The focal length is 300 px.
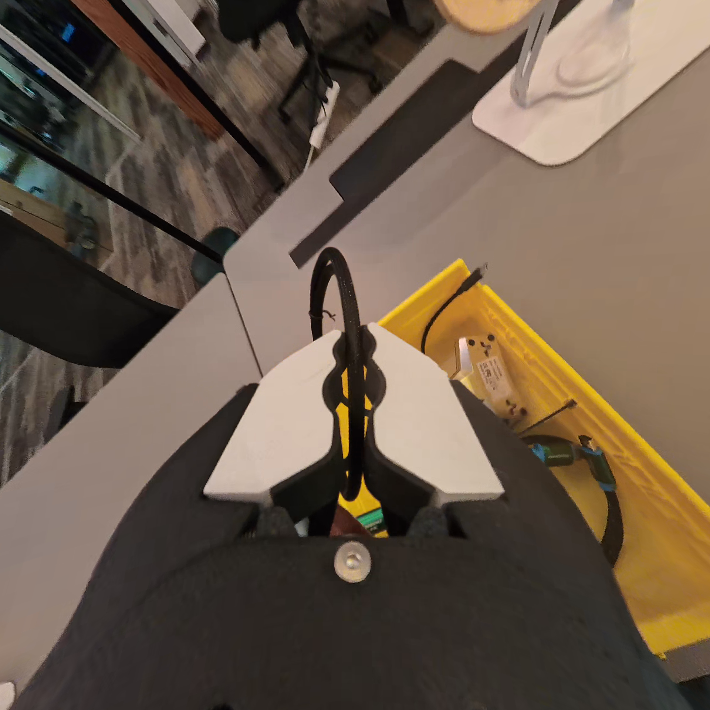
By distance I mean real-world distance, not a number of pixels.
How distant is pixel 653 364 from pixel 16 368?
488.0cm

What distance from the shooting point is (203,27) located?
2912 mm

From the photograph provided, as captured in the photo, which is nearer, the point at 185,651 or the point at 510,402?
the point at 185,651

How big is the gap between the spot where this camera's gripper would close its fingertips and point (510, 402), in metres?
0.197

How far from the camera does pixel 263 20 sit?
3.983 feet

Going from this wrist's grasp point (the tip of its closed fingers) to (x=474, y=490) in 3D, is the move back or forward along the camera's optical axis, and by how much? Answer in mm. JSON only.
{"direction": "back", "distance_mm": 80}

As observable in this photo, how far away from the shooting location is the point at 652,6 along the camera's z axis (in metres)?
0.335

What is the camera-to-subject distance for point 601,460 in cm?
22.9

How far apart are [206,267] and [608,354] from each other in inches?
75.79

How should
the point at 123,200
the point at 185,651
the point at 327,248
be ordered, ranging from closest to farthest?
the point at 185,651 < the point at 327,248 < the point at 123,200

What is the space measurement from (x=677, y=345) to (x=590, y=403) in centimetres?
13.6

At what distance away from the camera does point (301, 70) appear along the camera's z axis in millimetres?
1603

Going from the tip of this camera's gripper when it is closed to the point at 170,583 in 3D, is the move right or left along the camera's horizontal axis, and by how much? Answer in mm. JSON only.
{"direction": "left", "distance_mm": 29}

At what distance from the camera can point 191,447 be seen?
73mm

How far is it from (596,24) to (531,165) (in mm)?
182

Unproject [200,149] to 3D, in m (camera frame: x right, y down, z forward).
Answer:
(-1.217, -1.626, 2.353)

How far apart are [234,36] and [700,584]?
2.013 m

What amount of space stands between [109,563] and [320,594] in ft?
0.126

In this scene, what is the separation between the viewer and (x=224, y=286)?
611mm

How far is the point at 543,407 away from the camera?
0.287 meters

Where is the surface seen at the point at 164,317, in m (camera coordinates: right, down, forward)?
(-0.560, -0.110, 0.875)

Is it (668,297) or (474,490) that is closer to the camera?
(474,490)

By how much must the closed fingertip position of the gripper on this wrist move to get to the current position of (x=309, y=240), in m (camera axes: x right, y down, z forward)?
(-0.079, -0.188, 0.372)

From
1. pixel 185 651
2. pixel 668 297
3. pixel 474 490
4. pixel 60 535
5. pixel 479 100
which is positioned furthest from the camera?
pixel 60 535

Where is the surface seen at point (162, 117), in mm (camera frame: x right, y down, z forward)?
(-1889, -2331, 2923)

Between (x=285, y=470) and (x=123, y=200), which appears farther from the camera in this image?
(x=123, y=200)

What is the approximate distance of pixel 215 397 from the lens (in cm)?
54.4
